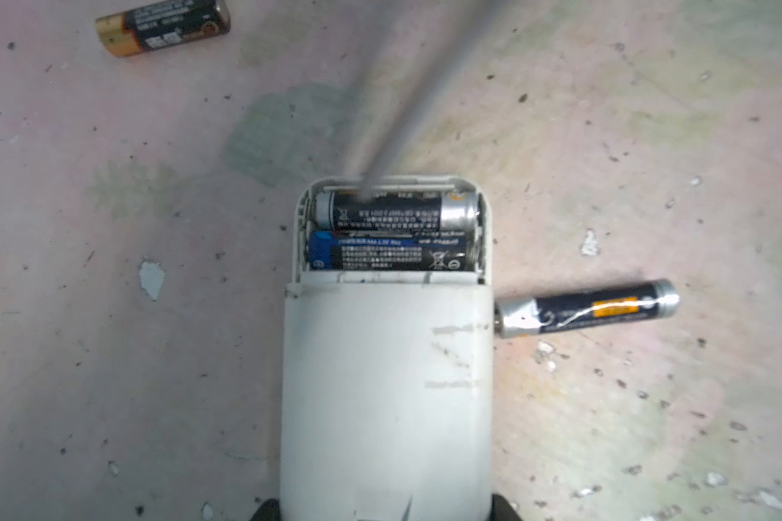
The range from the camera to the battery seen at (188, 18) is 11.3 centimeters.
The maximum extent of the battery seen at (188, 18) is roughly 4.4 centimeters.
